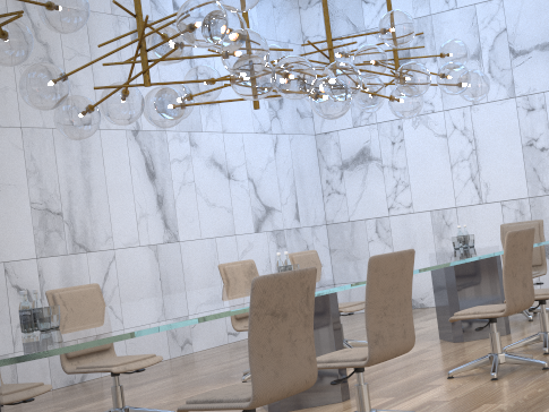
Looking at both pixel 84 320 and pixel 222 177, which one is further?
pixel 222 177

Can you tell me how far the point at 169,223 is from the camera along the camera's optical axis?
1132 cm

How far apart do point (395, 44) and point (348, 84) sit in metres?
0.77

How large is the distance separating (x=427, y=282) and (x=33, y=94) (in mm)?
7901

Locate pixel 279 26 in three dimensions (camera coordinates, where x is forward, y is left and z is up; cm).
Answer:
(1350, -7, 240)

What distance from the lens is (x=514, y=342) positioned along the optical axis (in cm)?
847

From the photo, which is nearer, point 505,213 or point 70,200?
point 70,200

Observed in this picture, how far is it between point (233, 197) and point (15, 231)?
3269mm

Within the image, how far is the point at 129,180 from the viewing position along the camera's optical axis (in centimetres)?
1091

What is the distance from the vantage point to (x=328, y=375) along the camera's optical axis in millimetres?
6747

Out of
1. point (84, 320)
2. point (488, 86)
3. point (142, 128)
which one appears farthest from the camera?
point (142, 128)

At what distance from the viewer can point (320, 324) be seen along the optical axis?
6.76 meters

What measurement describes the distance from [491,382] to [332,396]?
1081mm

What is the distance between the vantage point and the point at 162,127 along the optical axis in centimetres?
680

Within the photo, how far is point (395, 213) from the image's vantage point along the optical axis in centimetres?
1319

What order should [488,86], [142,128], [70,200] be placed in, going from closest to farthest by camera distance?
[488,86]
[70,200]
[142,128]

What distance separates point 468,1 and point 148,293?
17.5ft

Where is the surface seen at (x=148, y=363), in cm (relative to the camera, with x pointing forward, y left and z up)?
(702, 85, -108)

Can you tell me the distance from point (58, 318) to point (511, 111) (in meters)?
8.15

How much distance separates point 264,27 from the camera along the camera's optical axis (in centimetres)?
1322

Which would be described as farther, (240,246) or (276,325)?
(240,246)

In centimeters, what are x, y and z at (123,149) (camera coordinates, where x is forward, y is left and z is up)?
(1090, 158, 60)

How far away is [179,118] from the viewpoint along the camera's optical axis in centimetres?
678
